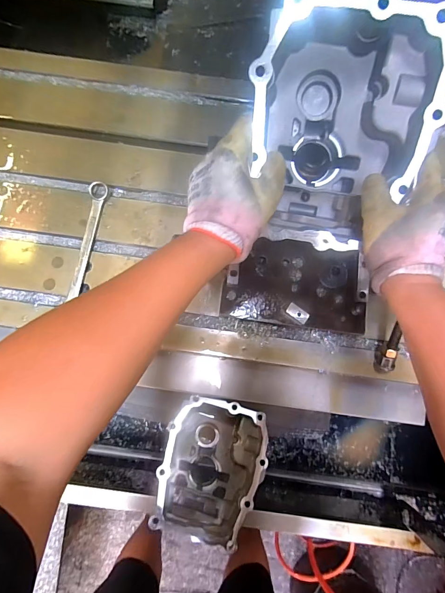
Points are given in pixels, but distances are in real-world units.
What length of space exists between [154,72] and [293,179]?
0.454 meters

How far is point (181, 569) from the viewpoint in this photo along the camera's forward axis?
3.732ft

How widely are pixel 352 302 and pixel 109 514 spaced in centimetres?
115.1

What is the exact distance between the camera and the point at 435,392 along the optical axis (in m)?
0.286

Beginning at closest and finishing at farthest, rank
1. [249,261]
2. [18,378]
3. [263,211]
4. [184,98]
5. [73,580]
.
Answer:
[18,378]
[263,211]
[249,261]
[184,98]
[73,580]

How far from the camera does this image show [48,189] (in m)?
0.610

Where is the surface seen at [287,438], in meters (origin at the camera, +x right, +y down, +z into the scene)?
(0.191, 0.416, 0.945)

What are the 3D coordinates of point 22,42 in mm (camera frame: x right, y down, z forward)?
(-802, -1021, 1360)

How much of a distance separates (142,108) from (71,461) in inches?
25.18

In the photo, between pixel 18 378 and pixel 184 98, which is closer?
pixel 18 378

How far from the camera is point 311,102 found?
1.371 feet

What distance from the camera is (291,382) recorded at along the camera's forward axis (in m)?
0.641

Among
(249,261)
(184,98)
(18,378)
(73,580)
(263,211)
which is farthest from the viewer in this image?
(73,580)

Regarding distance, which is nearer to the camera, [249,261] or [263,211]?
[263,211]

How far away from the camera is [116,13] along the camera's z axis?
1.199 metres

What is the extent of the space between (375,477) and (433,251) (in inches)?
34.19

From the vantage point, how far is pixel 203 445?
70.2 cm

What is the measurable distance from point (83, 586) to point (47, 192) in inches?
50.78

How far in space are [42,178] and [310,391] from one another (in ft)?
2.117

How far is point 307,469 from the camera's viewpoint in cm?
92.7

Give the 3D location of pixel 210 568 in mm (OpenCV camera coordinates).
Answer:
(-42, 952, 1135)

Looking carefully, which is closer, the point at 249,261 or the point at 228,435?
the point at 249,261

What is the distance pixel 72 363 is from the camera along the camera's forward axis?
222 mm
